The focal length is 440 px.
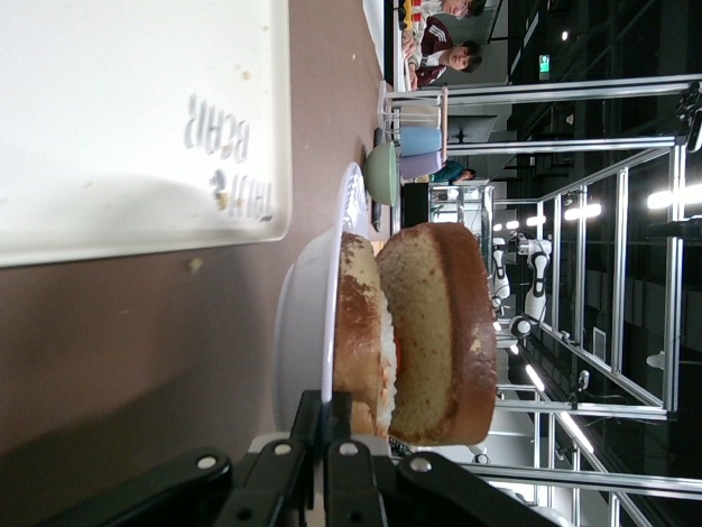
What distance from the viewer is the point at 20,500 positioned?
0.466 feet

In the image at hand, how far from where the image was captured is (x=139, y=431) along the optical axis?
199 millimetres

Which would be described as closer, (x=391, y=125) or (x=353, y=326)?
(x=353, y=326)

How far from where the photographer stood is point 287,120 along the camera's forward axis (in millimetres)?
376

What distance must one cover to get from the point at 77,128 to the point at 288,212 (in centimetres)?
22.6

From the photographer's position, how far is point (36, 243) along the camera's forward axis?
14.5cm

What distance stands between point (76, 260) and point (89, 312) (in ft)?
0.07

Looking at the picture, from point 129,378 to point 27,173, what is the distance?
9.7 centimetres

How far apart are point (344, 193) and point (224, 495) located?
13.7 centimetres

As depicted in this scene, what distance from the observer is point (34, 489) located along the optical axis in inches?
5.77

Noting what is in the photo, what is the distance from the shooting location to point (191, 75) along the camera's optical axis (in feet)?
0.79

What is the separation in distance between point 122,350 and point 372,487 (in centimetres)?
14.0

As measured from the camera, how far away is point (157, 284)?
0.705 feet

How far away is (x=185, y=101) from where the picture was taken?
0.23 m

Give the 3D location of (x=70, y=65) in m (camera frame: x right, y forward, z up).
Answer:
(-0.103, 0.159, 0.073)

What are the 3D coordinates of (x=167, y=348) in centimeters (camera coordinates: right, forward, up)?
(-9.4, 22.1, -4.3)

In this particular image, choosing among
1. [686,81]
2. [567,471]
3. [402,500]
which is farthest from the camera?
[567,471]

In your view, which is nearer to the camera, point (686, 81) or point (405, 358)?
point (405, 358)

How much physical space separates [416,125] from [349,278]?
1.08m

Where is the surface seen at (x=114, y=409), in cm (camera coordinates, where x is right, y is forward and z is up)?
(-10.1, 18.4, -6.3)

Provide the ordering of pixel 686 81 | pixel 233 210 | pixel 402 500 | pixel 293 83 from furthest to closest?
pixel 686 81
pixel 293 83
pixel 233 210
pixel 402 500

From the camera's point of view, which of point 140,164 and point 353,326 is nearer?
point 353,326

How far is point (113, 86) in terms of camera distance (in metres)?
0.18
